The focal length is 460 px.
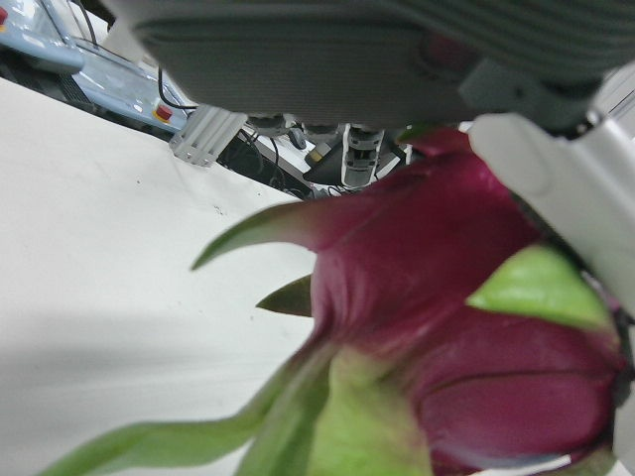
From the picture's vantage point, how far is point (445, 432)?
100 millimetres

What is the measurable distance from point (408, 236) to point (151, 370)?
1.026ft

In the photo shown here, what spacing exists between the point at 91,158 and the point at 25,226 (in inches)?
6.30

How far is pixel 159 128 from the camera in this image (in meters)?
0.829

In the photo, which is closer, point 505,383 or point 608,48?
point 608,48

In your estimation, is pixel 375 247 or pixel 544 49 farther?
pixel 375 247

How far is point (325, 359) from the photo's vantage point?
10.9 centimetres

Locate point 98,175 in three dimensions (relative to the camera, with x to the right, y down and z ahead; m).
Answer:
(-0.239, -0.066, 0.497)

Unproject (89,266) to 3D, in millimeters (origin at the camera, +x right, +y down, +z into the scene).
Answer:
(-196, 26, 391)

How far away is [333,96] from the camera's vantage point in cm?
9.0

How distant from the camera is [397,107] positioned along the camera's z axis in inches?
3.65

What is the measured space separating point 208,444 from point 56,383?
0.610 feet

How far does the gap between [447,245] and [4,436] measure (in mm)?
276

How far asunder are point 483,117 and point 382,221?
0.037 m

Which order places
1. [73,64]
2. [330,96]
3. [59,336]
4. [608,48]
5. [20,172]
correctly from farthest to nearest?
1. [73,64]
2. [20,172]
3. [59,336]
4. [330,96]
5. [608,48]

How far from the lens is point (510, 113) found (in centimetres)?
7.5

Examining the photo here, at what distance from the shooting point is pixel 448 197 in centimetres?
10.5

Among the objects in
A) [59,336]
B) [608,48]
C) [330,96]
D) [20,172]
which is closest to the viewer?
[608,48]

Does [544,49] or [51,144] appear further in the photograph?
[51,144]

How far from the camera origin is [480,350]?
3.80 inches

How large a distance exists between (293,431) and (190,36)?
8.6 centimetres

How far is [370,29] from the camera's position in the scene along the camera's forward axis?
0.075 meters

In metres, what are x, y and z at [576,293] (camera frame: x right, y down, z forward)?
(0.046, 0.010, 0.081)
